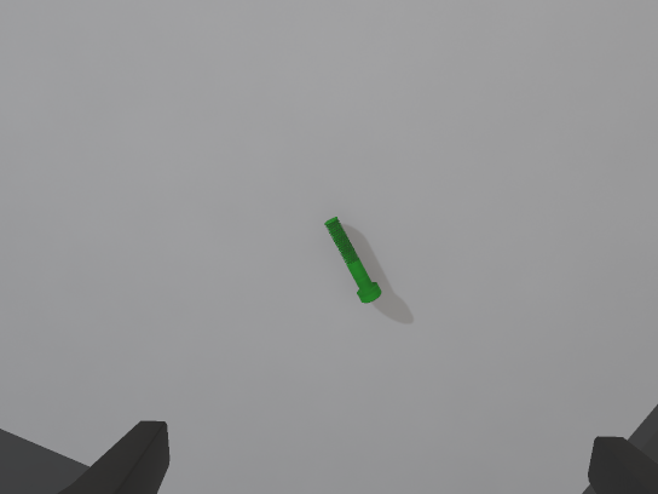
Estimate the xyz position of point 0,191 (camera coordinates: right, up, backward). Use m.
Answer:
(-0.132, 0.022, -0.206)

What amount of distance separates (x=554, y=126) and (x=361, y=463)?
167 mm

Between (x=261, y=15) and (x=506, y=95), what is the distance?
9.3 centimetres

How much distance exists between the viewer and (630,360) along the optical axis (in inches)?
8.60

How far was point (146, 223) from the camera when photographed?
20.8 centimetres

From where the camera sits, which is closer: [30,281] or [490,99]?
[490,99]

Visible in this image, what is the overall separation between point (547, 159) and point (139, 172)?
0.157 meters

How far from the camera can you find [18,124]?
0.198m

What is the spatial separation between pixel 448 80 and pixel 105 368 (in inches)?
7.38

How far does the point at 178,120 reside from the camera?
0.643 ft

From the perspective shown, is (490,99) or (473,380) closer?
(490,99)

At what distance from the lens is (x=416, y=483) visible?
240 mm

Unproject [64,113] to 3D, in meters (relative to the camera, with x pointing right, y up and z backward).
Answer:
(-0.101, 0.051, -0.196)

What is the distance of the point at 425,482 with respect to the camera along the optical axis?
239 mm

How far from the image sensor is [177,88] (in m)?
0.193

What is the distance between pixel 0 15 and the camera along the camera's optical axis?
0.187 meters

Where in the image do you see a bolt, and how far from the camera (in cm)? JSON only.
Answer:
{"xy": [353, 262], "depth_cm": 20.2}
